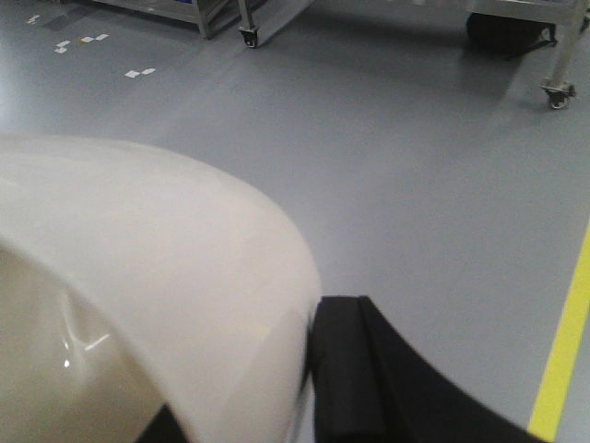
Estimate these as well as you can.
straight-line distance the surface at column 339, row 37 to the surface at column 472, row 232: 1.31 metres
straight-line distance the surface at column 197, row 119 to the surface at column 378, row 291: 1.09 metres
straight-line distance the surface at column 501, row 189 to the surface at column 581, row 62: 0.86 metres
